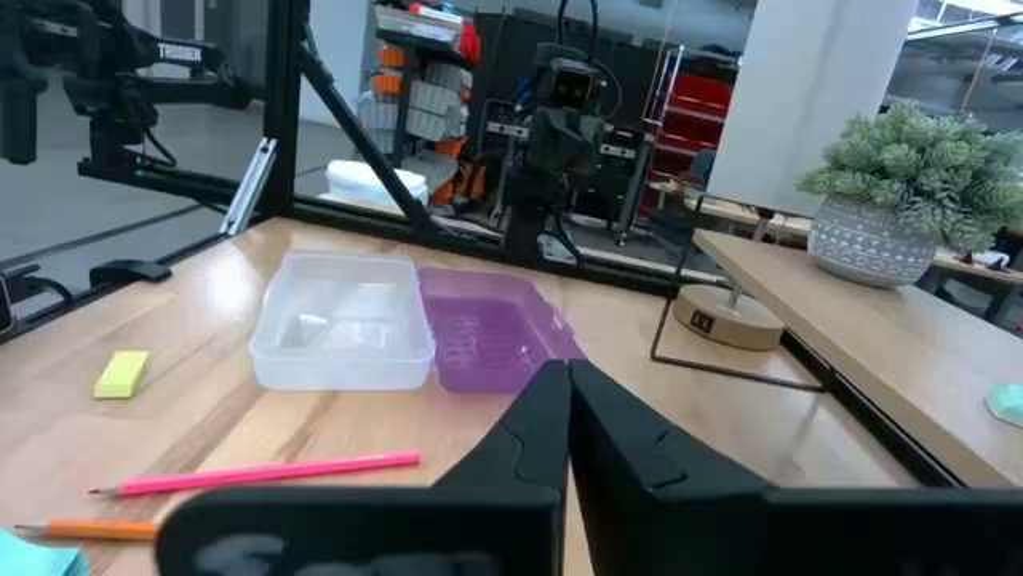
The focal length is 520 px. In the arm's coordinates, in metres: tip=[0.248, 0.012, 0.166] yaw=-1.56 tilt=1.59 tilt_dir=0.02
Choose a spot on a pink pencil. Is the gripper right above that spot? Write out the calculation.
Pink pencil: pixel (171, 482)
Spot straight below the gripper: below the image
Error right in the image ~ -0.165 m
Error up in the image ~ 0.127 m
Image right, in the arm's axes = (cos(yaw), sin(yaw)) = (cos(-1.56), sin(-1.56)) = (0.011, -1.000)
Image up, in the arm's axes = (-sin(yaw), cos(yaw)) = (1.000, 0.011)
Move = error right * image right + error up * image up = -0.165 * (0.011, -1.000) + 0.127 * (1.000, 0.011) = (0.125, 0.166) m
Goal = tip + move = (0.248, 0.012) + (0.125, 0.166) = (0.373, 0.178) m
Distance to move = sqrt(0.125**2 + 0.166**2) = 0.208 m
Lined up (within 0.02 m)? 0.208 >= 0.02, so no
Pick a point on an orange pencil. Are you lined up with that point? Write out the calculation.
Orange pencil: pixel (61, 528)
Spot straight below the gripper: below the image
Error right in the image ~ -0.192 m
Error up in the image ~ 0.090 m
Image right, in the arm's axes = (cos(yaw), sin(yaw)) = (cos(-1.56), sin(-1.56)) = (0.011, -1.000)
Image up, in the arm's axes = (-sin(yaw), cos(yaw)) = (1.000, 0.011)
Move = error right * image right + error up * image up = -0.192 * (0.011, -1.000) + 0.090 * (1.000, 0.011) = (0.088, 0.193) m
Goal = tip + move = (0.248, 0.012) + (0.088, 0.193) = (0.336, 0.205) m
Distance to move = sqrt(0.088**2 + 0.193**2) = 0.212 m
Lined up (within 0.02 m)? 0.212 >= 0.02, so no
